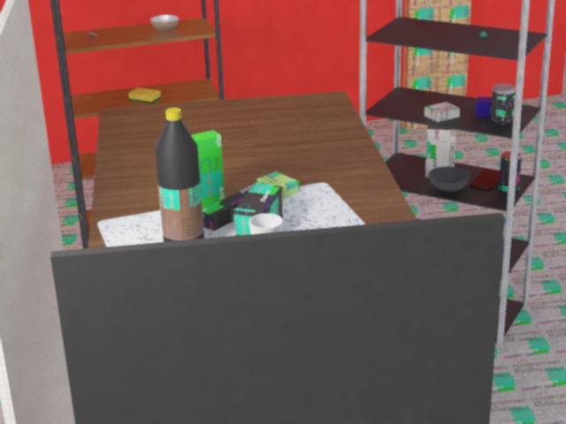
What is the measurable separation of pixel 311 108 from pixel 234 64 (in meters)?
2.106

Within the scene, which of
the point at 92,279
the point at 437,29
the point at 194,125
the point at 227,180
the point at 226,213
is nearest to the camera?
the point at 92,279

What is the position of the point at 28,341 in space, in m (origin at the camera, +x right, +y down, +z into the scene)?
(-0.573, 0.292, 2.320)

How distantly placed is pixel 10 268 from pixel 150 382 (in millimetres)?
552

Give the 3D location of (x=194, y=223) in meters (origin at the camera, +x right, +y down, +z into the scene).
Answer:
(-0.184, 0.023, 2.129)

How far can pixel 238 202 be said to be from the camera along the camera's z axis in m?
2.297

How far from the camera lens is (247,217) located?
2165mm

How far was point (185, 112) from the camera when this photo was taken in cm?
292.6

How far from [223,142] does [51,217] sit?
58.9cm

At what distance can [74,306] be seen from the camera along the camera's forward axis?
65.85 inches

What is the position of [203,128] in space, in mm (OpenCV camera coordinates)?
(-216, -228, 2811)

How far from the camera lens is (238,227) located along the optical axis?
7.160 feet

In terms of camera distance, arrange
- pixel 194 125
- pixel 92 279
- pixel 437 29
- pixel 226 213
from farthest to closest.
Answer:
pixel 437 29 > pixel 194 125 > pixel 226 213 > pixel 92 279

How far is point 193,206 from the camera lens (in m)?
2.113

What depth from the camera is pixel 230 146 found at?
8.834 feet

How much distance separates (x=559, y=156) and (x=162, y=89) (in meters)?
2.062

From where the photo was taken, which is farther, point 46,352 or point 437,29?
point 437,29

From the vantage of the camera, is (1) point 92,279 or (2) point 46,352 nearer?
(1) point 92,279

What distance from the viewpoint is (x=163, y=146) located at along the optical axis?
6.753 ft

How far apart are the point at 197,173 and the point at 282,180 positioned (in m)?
0.359

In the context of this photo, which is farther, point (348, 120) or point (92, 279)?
point (348, 120)

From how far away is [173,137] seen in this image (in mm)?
2052

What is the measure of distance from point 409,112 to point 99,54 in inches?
76.76
